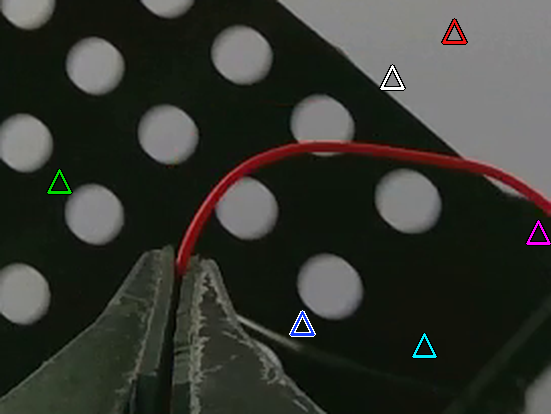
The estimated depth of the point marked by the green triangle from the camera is 31.6cm.
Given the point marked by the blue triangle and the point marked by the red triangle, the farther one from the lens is the point marked by the red triangle.
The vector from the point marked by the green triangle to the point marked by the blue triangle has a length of 11.2cm.
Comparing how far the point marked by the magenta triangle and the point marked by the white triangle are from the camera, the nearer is the point marked by the magenta triangle.
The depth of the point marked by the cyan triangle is 29.0cm.
